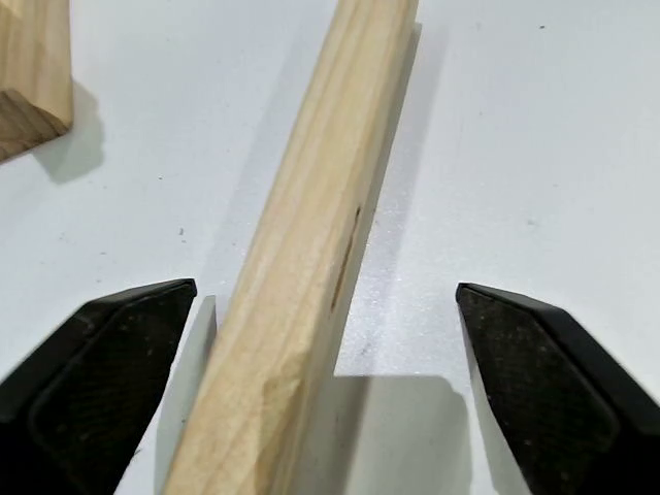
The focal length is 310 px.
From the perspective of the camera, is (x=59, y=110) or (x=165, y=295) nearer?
(x=165, y=295)

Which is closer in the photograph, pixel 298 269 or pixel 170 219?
pixel 298 269

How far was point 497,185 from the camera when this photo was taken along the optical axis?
11.1cm

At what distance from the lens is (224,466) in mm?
67

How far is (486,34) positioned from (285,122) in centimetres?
9.0

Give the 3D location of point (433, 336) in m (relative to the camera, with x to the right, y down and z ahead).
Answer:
(0.034, 0.022, 0.100)

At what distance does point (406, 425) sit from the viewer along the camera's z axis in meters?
0.093

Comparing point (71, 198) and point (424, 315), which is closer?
point (424, 315)

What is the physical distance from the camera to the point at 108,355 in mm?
64

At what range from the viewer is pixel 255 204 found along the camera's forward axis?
12.3 cm

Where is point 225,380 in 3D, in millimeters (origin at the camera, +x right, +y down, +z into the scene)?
(-25, 28, 76)

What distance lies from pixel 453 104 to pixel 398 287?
0.077 meters

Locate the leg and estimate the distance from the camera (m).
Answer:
(308, 226), 0.089 m

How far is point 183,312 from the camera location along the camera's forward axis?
90mm

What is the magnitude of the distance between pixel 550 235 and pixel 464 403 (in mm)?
62

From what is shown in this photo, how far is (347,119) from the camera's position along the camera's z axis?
98mm

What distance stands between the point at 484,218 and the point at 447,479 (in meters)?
0.082

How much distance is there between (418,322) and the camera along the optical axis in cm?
10.1
